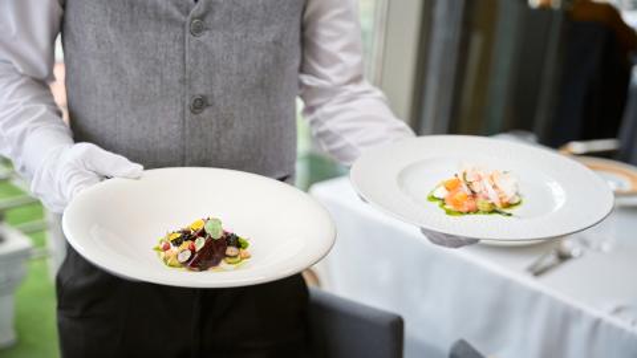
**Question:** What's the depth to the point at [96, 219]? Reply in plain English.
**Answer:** It's about 1.083 metres away.

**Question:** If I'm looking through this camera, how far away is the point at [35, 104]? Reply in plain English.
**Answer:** 1.251 metres from the camera.

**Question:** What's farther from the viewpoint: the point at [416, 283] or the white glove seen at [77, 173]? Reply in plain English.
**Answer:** the point at [416, 283]

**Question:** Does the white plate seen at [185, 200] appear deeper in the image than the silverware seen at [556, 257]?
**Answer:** No.

